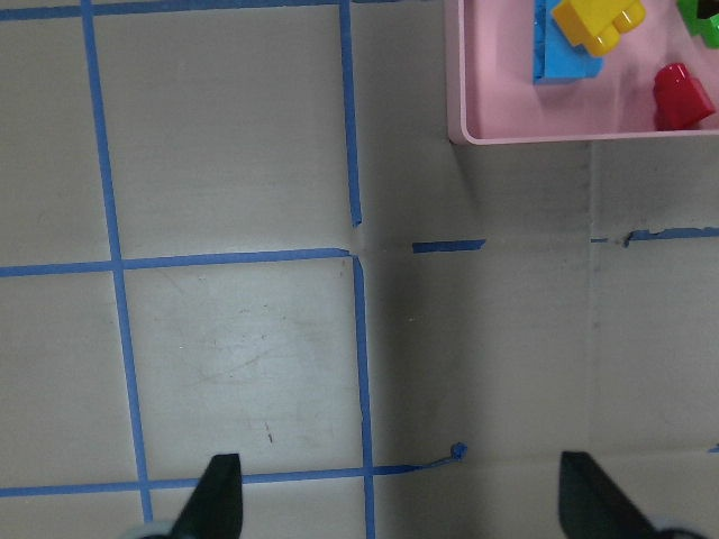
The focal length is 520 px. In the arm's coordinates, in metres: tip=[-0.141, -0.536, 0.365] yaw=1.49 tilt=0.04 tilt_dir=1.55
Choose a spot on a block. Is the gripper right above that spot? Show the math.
Block: at (592, 23)
Spot straight below the gripper: (364, 288)
Gap right in the image ≈ 0.191 m
Gap up in the image ≈ 0.228 m
Image right, in the arm's axes = (cos(yaw), sin(yaw)) = (cos(1.49), sin(1.49)) = (0.081, 0.997)
Image up, in the arm's axes = (-sin(yaw), cos(yaw)) = (-0.997, 0.081)
Move = gap right × image right + gap up × image up = 0.191 × (0.081, 0.997) + 0.228 × (-0.997, 0.081) = (-0.212, 0.209) m
Goal = tip + move = (-0.141, -0.536) + (-0.212, 0.209) = (-0.353, -0.327) m
Length of the move = √((-0.212)² + 0.209²) = 0.298 m
Lined up (within 0.02 m)? 0.298 ≥ 0.02, so no
